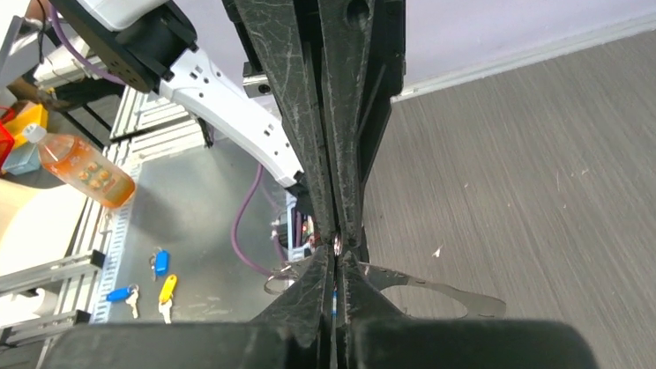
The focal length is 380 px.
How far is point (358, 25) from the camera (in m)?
0.126
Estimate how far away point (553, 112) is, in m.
0.612
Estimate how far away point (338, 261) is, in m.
0.129
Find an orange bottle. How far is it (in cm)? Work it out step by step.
Position in the image: (80, 168)
Opposite edges: (65, 182), (89, 144)
Size in the image = sqrt((89 - 65)^2 + (182 - 144)^2) = 45 px
Physical size: about 8.1 cm
Distance from the camera = focal length * physical size / size in the image = 380 * 8.1 / 45 = 68.4 cm
